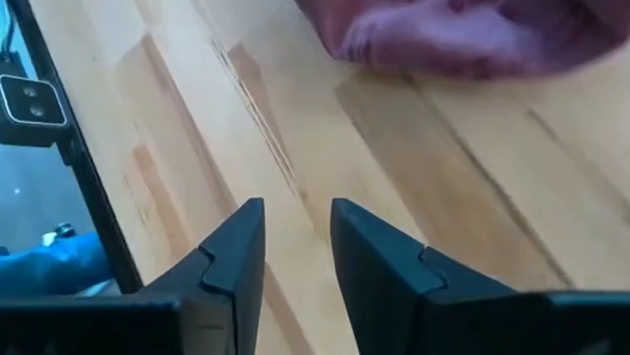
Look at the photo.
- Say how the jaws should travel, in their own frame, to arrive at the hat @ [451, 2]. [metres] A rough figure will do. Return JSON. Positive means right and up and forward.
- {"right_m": 0.08, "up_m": 0.06, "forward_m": 0.10}
